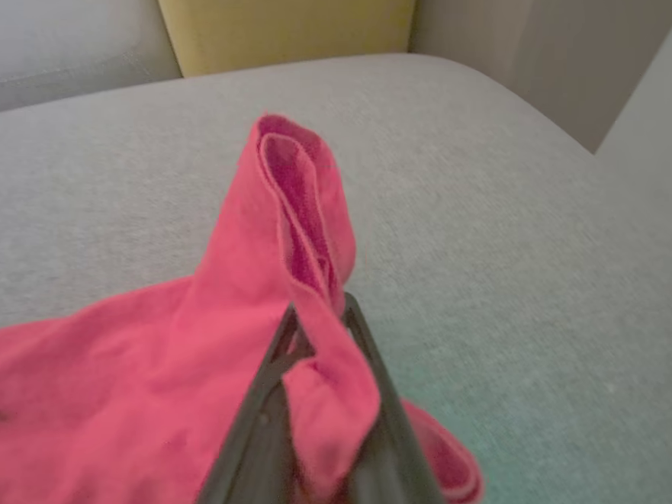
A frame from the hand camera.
How far do you reckon the point at (471, 236) is from the garment at pixel (56, 396)? I need it in meters. Just the number.
0.21
What depth would a depth sensor at the camera report for the garment at pixel (56, 396)? I need it in meters. Just the number.
0.14
Report the depth value at the point at (560, 238). I need it in meters. Just the number.
0.22
Does the point at (353, 18) lie farther from the camera than the point at (471, 236)?
Yep
Is it the point at (60, 282) or the point at (268, 73) that's farther from the camera?
point at (268, 73)
At what distance from the camera does the point at (80, 481) appear? I need it in meters. Just the number.
0.12
Give the depth of the point at (174, 406) relative to the camera. I need it in meters. Just the number.
0.14
